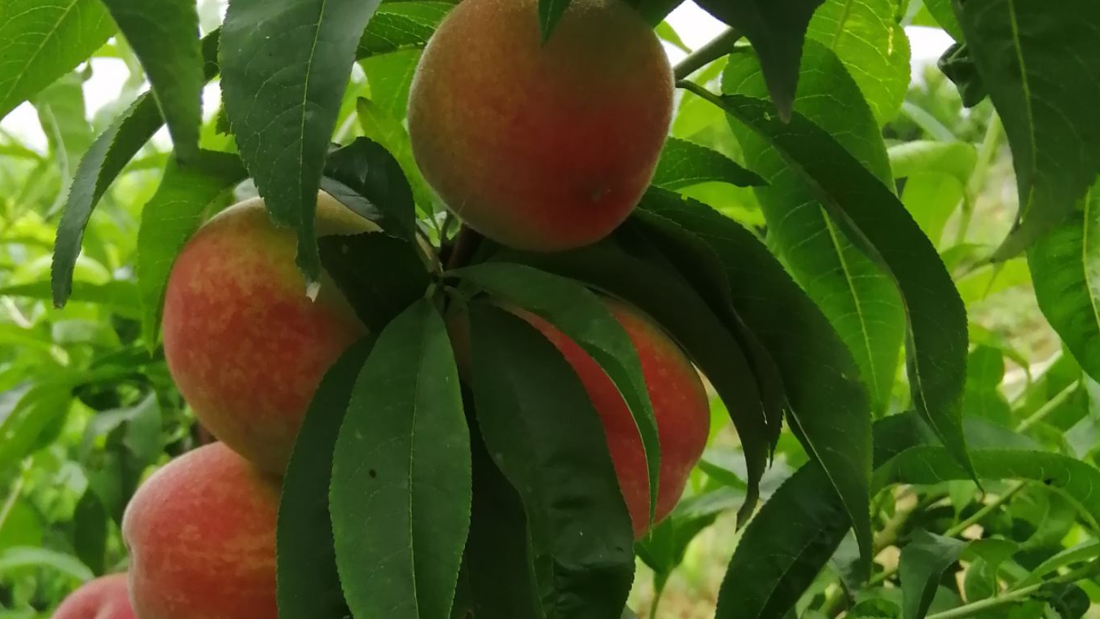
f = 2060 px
### Distance from camera: which is greater, the point at (436,410) or the point at (246,544)?
a: the point at (246,544)
b: the point at (436,410)
a

### Estimate the camera's range to the peach seen at (254,329).
a: 26.0 centimeters
b: 55.2 centimeters
b

### From the point at (246,544), how far is the peach seen at (254,329)?
a: 7.5 centimeters
b: 0.8 centimeters
c: 3.5 centimeters
d: 1.7 centimeters
a

